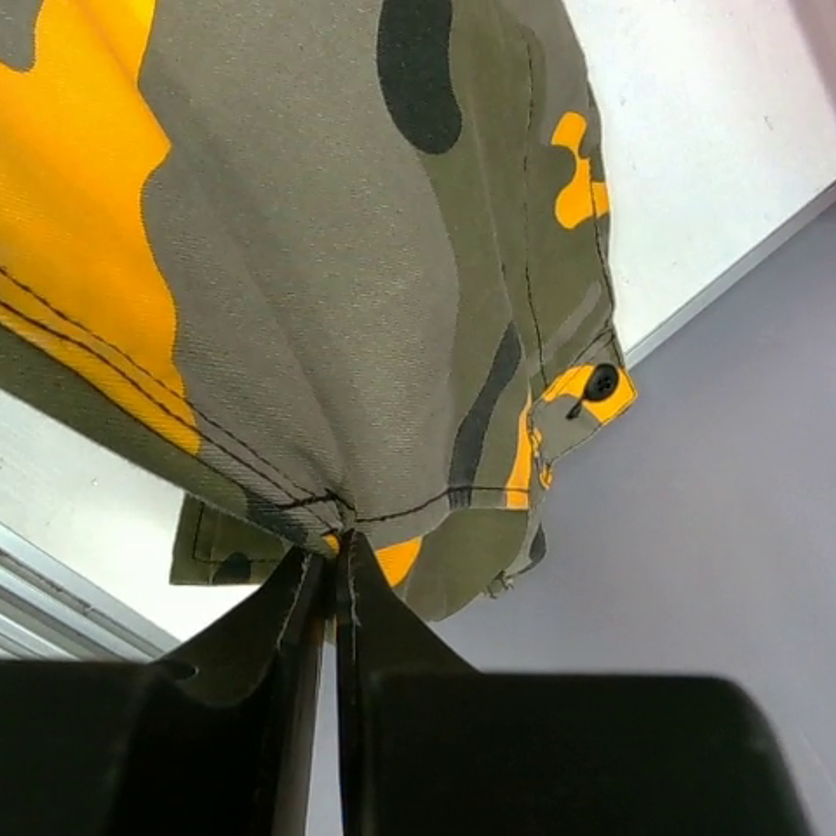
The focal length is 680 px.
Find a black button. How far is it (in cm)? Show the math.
Position in the image: (603, 382)
Endpoints: (593, 401), (612, 364)
Size in the image = √((612 - 593)² + (401 - 364)²) = 42 px
True size ≈ 2.0 cm
Depth = focal length × true size / size in the image = 680 × 2.0 / 42 = 32.4 cm
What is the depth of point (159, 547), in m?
0.348
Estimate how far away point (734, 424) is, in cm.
30.5
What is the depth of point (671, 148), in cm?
29.8
